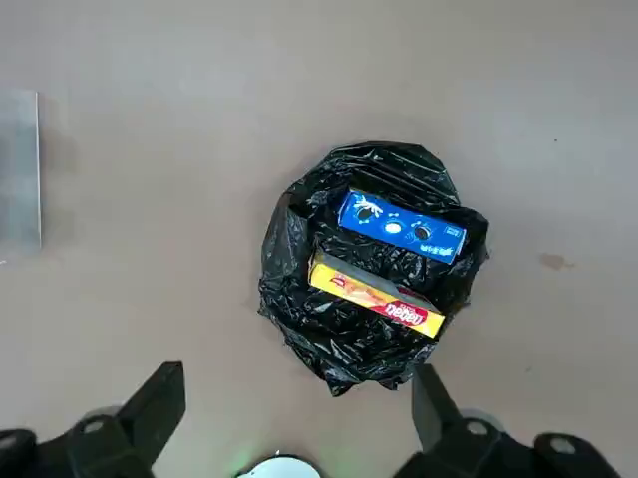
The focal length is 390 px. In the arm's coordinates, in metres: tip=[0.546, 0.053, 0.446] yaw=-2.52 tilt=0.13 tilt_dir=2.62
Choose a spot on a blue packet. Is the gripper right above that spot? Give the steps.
Blue packet: pixel (366, 214)
Going straight down, the gripper lands at: (304, 214)
Error right in the picture ≈ 0.085 m
Error up in the picture ≈ -0.002 m
Picture right, in the arm's axes = (cos(yaw), sin(yaw)) = (cos(-2.52), sin(-2.52)) = (-0.813, -0.582)
Picture up, in the arm's axes = (-sin(yaw), cos(yaw)) = (0.582, -0.813)
Move = error right · picture right + error up · picture up = 0.085 · (-0.813, -0.582) + (-0.002) · (0.582, -0.813) = (-0.070, -0.048) m
New position = tip + move = (0.546, 0.053) + (-0.070, -0.048) = (0.476, 0.005) m
Length of the move = √((-0.070)² + (-0.048)²) = 0.085 m
Lined up (within 0.02 m)? 0.085 ≥ 0.02, so no
